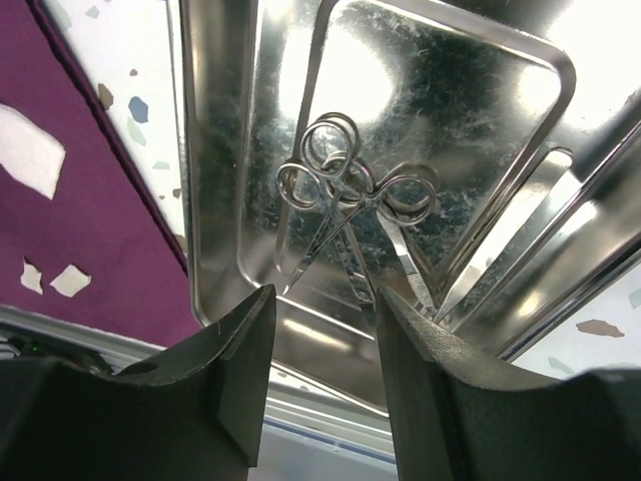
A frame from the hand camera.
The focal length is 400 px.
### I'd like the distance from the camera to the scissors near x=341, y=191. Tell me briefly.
Roughly 19.1 centimetres from the viewpoint.

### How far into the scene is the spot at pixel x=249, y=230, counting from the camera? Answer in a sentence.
I'd estimate 23.8 centimetres.

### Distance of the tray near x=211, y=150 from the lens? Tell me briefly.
Approximately 17.6 centimetres.

